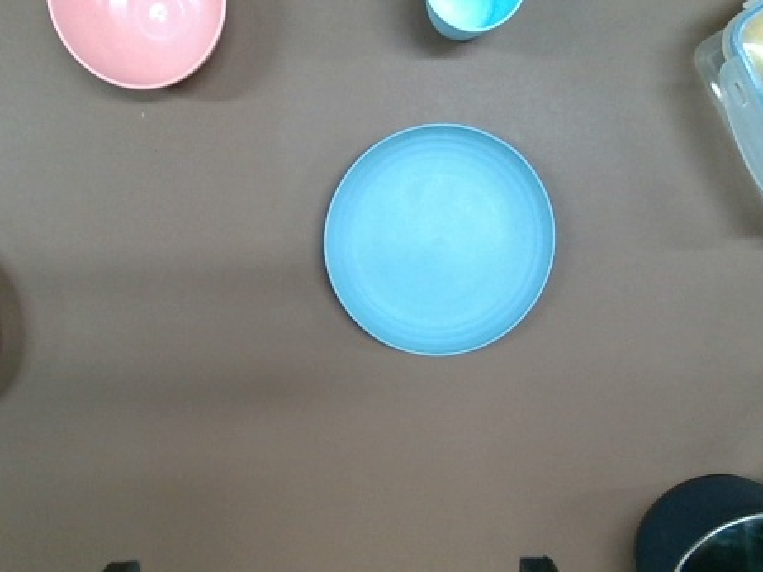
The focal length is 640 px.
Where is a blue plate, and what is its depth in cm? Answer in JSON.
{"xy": [440, 232], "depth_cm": 57.6}
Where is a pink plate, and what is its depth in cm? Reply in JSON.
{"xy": [134, 0], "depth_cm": 52.6}
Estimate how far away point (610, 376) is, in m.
0.608
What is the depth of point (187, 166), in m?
0.563
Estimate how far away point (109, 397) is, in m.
0.611
